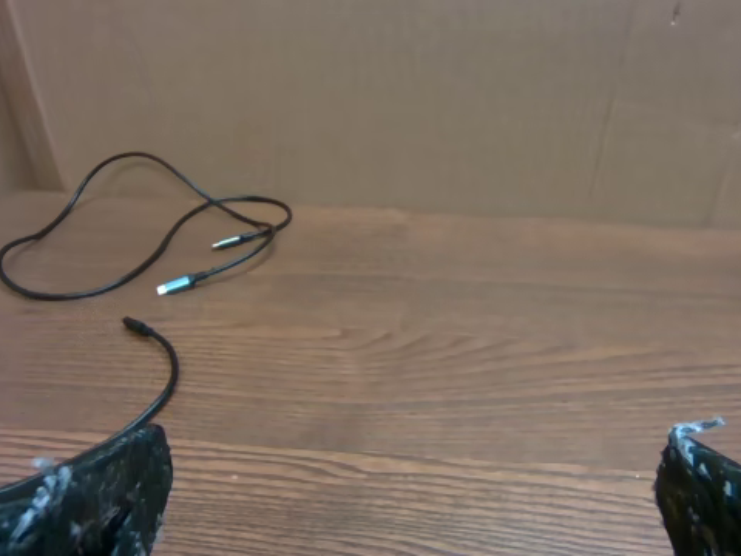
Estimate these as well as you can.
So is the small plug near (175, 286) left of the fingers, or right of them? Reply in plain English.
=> From what I can see, left.
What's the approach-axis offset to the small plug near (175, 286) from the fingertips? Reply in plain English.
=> Around 32.5 centimetres forward.
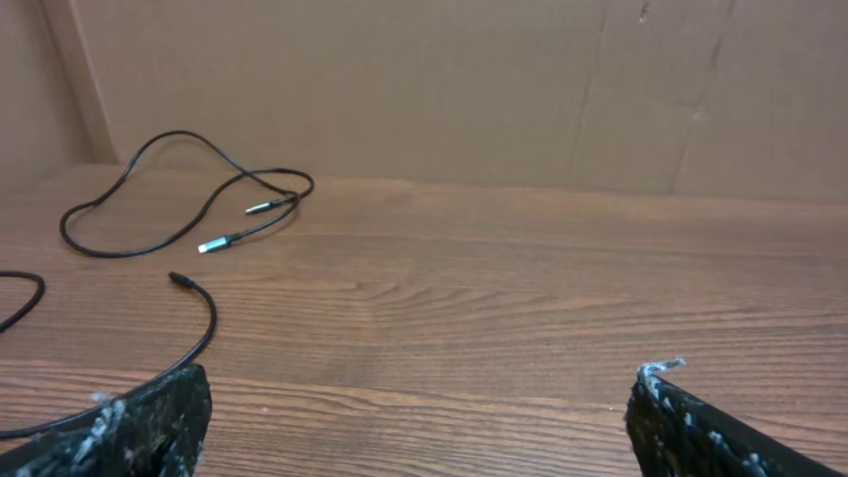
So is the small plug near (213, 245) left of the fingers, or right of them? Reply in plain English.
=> From what I can see, left.
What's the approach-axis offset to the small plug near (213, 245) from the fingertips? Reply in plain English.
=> Around 32.5 centimetres forward.
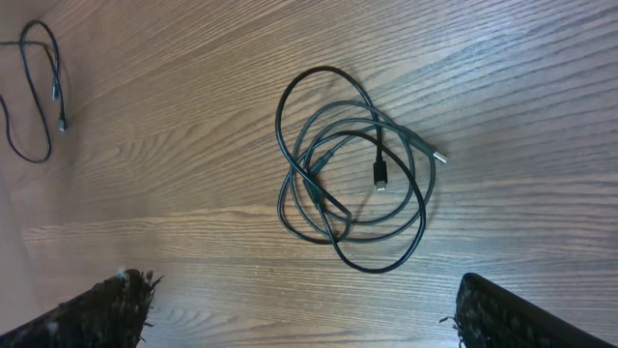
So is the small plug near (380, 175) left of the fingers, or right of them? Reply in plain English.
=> From what I can see, right.
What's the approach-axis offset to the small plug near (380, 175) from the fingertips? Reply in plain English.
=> Around 20.4 centimetres forward.
